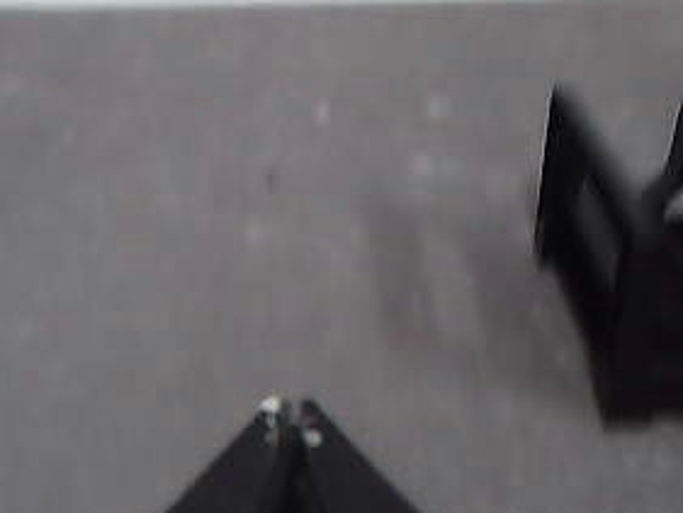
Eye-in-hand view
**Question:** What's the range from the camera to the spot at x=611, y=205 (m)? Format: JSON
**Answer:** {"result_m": 0.38}

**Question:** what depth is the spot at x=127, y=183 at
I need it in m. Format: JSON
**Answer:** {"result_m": 0.54}

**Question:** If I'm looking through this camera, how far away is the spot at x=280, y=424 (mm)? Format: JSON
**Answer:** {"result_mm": 124}

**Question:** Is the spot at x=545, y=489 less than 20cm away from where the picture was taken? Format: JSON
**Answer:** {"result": false}

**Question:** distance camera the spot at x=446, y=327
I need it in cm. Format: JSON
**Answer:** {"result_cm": 44}

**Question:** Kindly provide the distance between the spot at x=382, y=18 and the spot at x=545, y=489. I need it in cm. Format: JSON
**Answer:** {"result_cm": 45}

